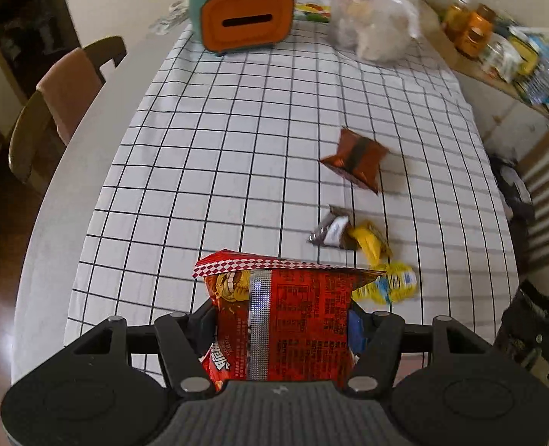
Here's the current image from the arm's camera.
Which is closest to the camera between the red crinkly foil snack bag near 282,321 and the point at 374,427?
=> the point at 374,427
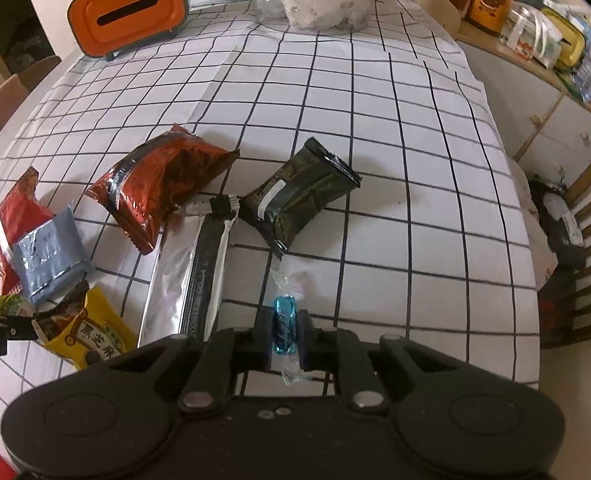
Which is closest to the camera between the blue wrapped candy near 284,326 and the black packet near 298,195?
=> the blue wrapped candy
